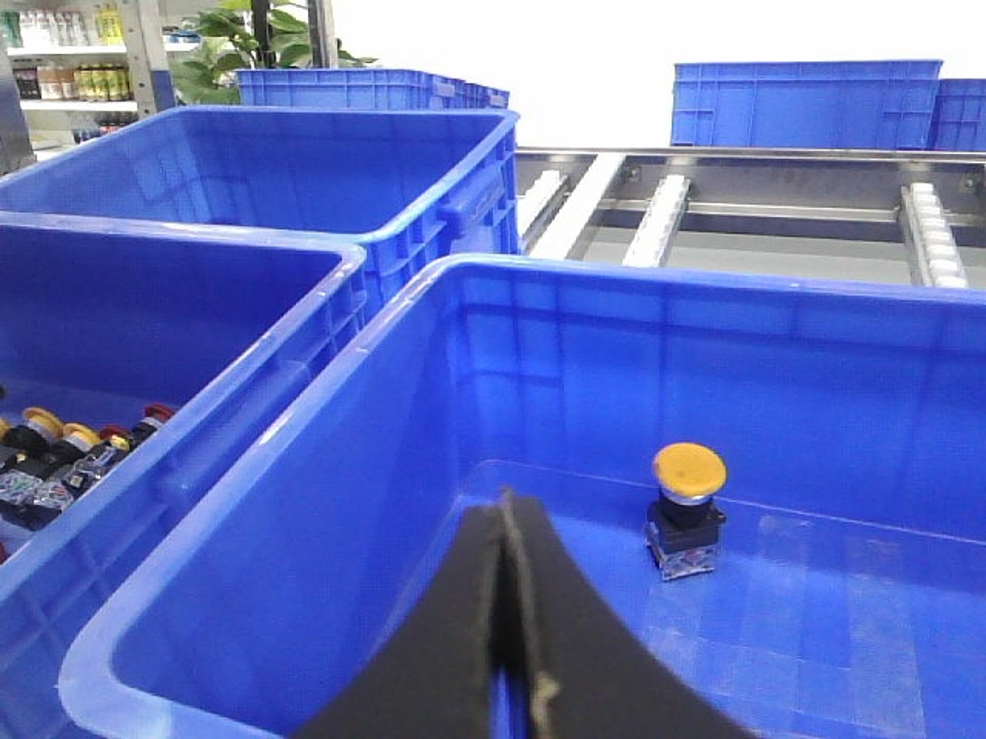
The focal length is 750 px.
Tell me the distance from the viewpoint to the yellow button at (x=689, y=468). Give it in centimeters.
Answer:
About 40.1 centimeters
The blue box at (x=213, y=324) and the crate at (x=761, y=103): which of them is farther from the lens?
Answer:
The crate
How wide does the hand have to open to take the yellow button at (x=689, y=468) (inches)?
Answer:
About 1.4 inches
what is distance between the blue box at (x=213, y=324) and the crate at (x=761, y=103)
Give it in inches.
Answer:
About 36.6 inches
